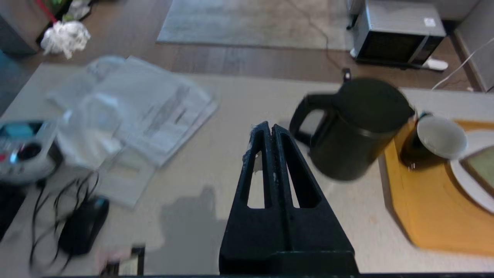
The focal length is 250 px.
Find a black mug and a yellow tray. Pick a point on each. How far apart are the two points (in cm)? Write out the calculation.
Black mug: at (367, 110), depth ~ 40.1 cm
Yellow tray: at (448, 224), depth ~ 48.7 cm
Offset in the image plane ~ 29.3 cm
Depth offset = 48.7 - 40.1 = 8.6 cm
Total distance = sqrt(offset in the image plane**2 + depth offset**2) = sqrt(29.3**2 + 8.6**2) = 30.5 cm
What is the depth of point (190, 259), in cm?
46.3
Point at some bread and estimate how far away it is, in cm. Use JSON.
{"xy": [477, 163], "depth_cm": 52.1}
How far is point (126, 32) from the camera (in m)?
2.039
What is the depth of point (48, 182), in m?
0.542
